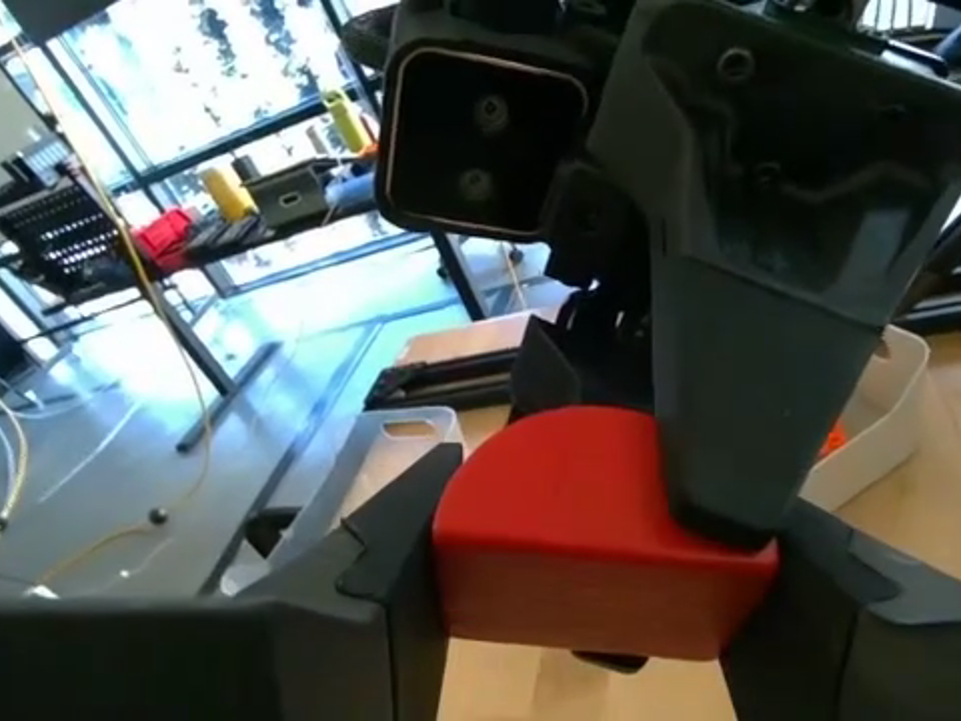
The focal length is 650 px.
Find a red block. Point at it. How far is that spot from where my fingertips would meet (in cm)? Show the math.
Where the fingertips would meet: pixel (574, 479), depth ≈ 11.0 cm
Red block: pixel (567, 531), depth ≈ 7.7 cm
Ahead = object depth - fingertip depth = 7.7 - 11.0 = -3.3 cm
Right of the fingertips ≈ -0.4 cm
Down from the fingertips ≈ 0.0 cm
Total distance = √(ahead² + right² + down²) = √((-3.3)² + (-0.4)² + 0.0²) = 3.3 cm
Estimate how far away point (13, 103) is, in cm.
326.6
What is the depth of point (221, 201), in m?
2.23
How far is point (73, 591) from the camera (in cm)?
228.3
